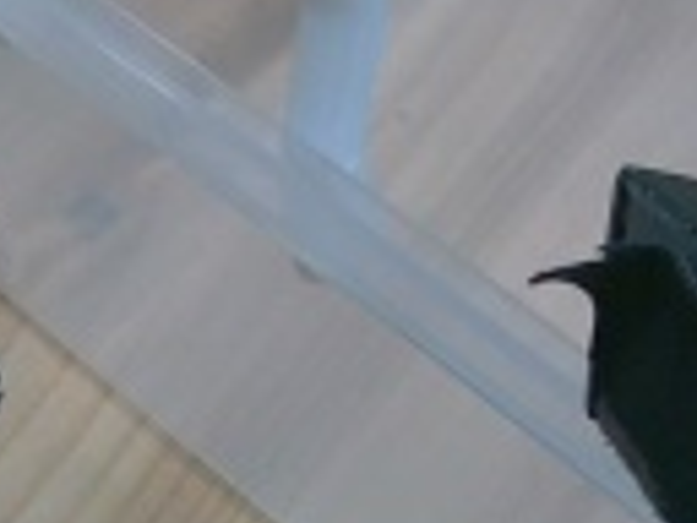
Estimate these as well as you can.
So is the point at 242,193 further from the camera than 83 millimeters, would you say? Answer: yes
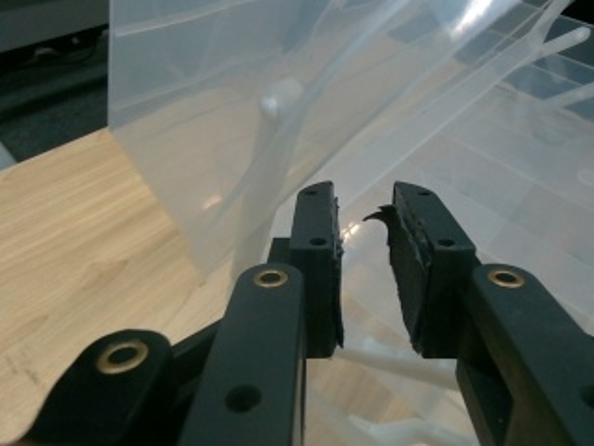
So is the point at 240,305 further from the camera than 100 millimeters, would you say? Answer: no
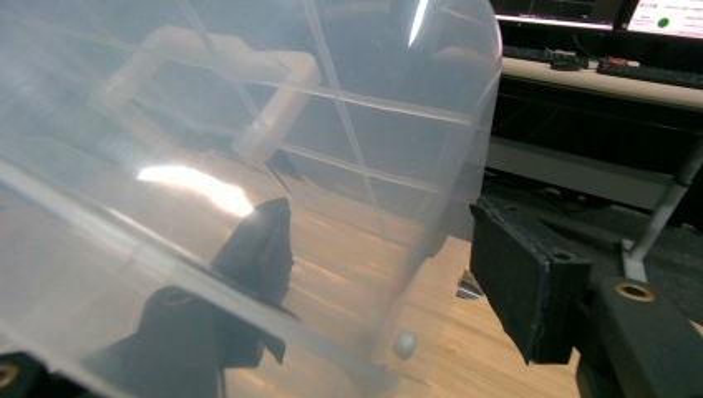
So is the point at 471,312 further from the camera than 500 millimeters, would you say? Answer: no
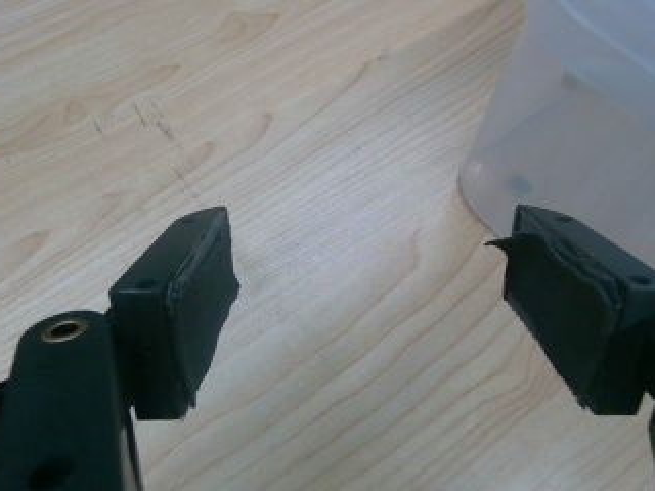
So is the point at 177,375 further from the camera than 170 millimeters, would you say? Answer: no
